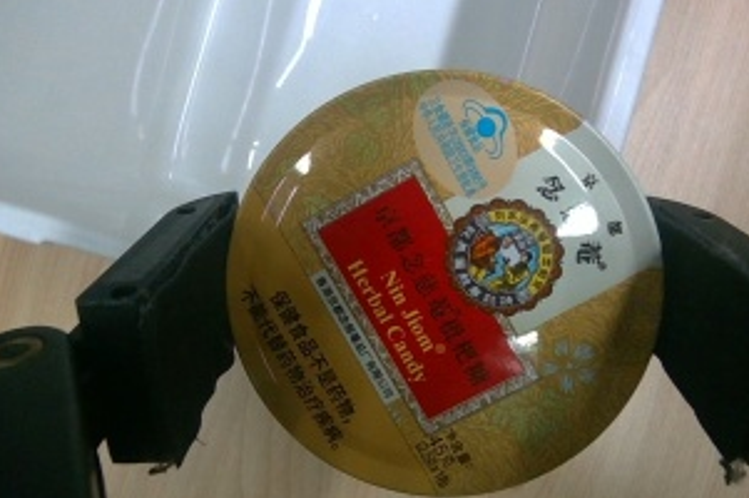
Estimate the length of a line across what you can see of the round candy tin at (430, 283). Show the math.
True span ≈ 6.8 cm
Opposite edges: (230, 283), (660, 283)
Span in the image = 660 - 230 = 430 px
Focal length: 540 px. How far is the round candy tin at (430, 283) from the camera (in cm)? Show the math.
Depth = focal length × true span / span in the image = 540 × 6.8 / 430 = 8.5 cm
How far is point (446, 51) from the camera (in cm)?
25.2
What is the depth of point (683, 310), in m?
0.083
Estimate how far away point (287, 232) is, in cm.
8.4
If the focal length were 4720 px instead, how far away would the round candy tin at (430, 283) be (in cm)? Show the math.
Depth = focal length × true span / span in the image = 4720 × 6.8 / 430 = 74.6 cm
